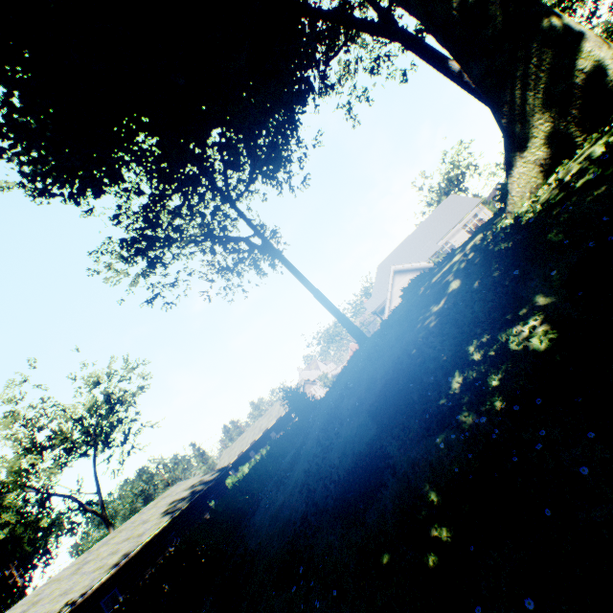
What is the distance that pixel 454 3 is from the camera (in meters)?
7.23

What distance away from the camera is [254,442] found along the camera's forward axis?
4994 centimetres

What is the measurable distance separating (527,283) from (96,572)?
1027 inches

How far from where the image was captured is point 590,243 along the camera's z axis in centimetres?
461

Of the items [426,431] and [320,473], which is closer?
[426,431]

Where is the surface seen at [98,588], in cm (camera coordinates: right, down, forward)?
(-1192, 1613, 1753)

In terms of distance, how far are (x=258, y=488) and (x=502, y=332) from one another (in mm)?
18513

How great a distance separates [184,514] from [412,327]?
2574 centimetres

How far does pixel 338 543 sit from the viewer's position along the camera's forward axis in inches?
215

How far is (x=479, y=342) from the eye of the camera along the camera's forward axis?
5.50m

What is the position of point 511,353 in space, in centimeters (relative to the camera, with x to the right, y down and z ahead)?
(313, 72, 468)

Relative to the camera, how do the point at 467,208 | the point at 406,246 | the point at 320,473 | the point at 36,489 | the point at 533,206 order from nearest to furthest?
the point at 533,206
the point at 320,473
the point at 36,489
the point at 467,208
the point at 406,246

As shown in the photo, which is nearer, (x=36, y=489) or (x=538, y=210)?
(x=538, y=210)

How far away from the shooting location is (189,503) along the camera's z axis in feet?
83.3

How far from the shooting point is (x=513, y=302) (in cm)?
527

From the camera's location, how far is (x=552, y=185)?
255 inches

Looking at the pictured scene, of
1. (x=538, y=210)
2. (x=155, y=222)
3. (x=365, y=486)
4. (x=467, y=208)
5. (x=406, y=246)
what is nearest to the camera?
(x=365, y=486)

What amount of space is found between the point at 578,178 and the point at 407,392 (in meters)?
5.19

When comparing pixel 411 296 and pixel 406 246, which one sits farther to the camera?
pixel 406 246

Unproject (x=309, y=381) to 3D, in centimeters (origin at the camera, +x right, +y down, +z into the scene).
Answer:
(61, 1370, 5584)

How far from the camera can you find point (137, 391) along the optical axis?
127ft

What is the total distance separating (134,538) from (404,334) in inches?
947

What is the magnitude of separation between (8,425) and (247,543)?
31194 mm
